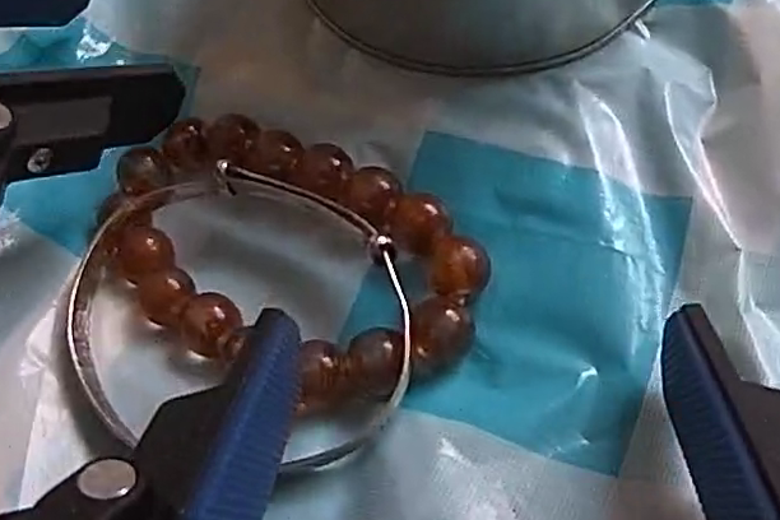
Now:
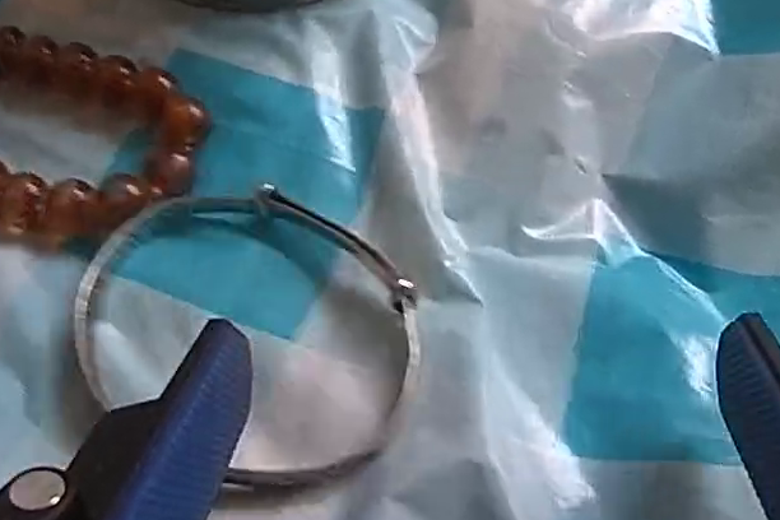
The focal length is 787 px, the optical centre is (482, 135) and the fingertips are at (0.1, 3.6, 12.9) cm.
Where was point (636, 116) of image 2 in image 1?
out of view
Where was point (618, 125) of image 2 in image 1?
out of view
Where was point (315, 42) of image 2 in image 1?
[590, 113]
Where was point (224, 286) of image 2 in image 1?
[531, 409]
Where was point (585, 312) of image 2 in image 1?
out of view
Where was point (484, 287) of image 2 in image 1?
out of view
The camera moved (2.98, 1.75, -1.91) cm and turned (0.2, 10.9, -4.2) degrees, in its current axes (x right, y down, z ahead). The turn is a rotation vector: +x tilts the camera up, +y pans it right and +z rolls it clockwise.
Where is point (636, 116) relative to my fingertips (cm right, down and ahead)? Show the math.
Match in image 1: out of view, so can't triangulate
Depth ≈ 17.6 cm
Right of the camera = (x - centre x) × depth / focal length = (636 - 482) × 17.6 / 787 = 3.4 cm
Down from the camera = (y - centre y) × depth / focal length = (116 - 135) × 17.6 / 787 = -0.4 cm
From the fingertips = (right, down, depth) - fingertips = (3.4, -0.4, 17.6) - (0.1, 3.6, 12.9) = (3.3, -4.0, 4.7) cm
Between the fingers? no
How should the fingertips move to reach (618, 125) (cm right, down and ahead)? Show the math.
Match in image 1: out of view, so can't triangulate
Depth ≈ 17.4 cm
Right of the camera = (x - centre x) × depth / focal length = (618 - 482) × 17.4 / 787 = 3.0 cm
Down from the camera = (y - centre y) × depth / focal length = (125 - 135) × 17.4 / 787 = -0.2 cm
From the fingertips = (right, down, depth) - fingertips = (3.0, -0.2, 17.4) - (0.1, 3.6, 12.9) = (2.9, -3.8, 4.5) cm
Between the fingers? no
